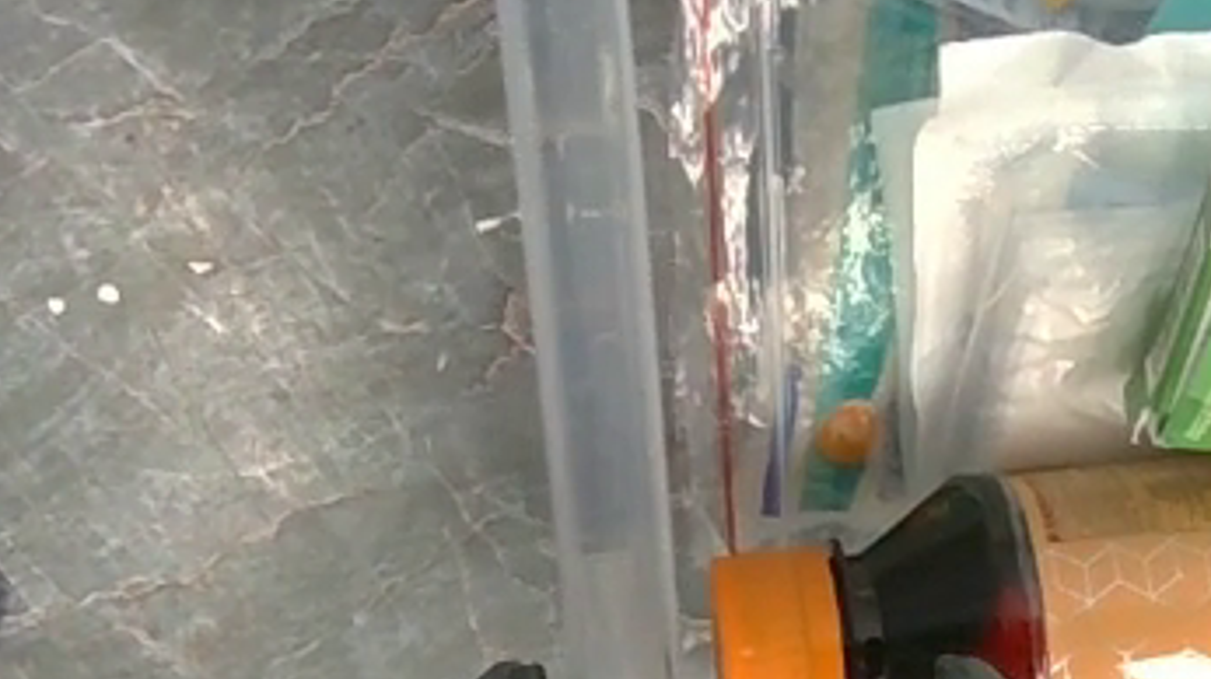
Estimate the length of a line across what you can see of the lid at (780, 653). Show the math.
Physical span ≈ 1.5 cm
Edges: (720, 659), (842, 648)
Apparent span = √((842 - 720)² + (659 - 648)²) = 122 px
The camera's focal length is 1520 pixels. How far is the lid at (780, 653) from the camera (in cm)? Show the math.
Depth = focal length · physical span / apparent span = 1520 · 1.5 / 122 = 18.7 cm
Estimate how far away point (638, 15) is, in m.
0.212
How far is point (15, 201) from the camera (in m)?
0.209
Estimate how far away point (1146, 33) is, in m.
0.198
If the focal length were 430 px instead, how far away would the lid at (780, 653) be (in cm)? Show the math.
Depth = focal length · physical span / apparent span = 430 · 1.5 / 122 = 5.3 cm
